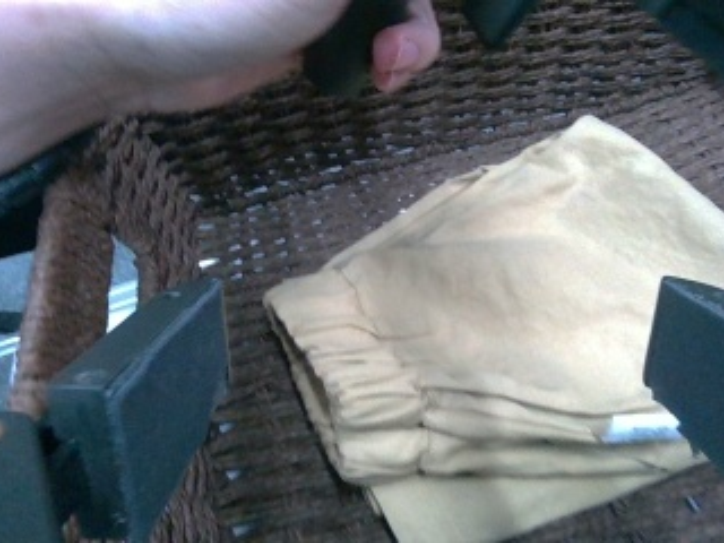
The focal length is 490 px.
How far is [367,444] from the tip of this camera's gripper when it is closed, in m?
0.098

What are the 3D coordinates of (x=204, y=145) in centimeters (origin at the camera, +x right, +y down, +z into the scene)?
(-8.9, -7.2, 28.6)

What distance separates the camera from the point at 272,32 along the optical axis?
0.136 m

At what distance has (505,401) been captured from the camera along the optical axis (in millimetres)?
186

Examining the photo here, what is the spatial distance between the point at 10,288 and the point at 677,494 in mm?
1465

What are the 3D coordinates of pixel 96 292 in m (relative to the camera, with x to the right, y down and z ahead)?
(-0.092, 0.007, 0.175)

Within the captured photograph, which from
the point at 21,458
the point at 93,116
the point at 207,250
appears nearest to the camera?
the point at 21,458

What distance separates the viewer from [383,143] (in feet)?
1.023

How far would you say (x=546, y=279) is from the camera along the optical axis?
22.7 centimetres

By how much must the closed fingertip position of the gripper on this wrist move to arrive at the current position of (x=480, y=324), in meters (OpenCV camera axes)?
(0.040, 0.019, 0.116)

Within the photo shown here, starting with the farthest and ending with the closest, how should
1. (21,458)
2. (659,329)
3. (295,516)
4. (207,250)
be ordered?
(207,250)
(295,516)
(659,329)
(21,458)

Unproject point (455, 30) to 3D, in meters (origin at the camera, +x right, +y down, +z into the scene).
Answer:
(0.052, -0.132, 0.265)

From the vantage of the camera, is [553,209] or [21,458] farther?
[553,209]

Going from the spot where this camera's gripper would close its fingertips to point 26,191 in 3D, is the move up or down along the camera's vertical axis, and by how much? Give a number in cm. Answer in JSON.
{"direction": "up", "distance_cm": 3.5}

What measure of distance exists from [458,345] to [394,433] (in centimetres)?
5.6

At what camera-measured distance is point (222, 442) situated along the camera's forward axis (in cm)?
22.9

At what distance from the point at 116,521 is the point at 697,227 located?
9.95 inches

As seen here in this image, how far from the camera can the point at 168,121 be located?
0.269 metres

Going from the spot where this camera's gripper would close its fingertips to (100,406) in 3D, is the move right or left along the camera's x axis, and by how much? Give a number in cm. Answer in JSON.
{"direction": "left", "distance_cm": 4.7}

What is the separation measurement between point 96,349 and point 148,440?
0.014 metres

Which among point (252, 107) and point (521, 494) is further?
point (252, 107)

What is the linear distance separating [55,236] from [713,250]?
0.873 feet

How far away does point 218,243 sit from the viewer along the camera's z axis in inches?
12.05

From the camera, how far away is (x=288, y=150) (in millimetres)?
302

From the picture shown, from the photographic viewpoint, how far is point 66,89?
0.158 meters

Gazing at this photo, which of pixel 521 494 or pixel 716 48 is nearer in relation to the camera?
pixel 716 48

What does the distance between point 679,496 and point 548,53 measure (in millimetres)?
241
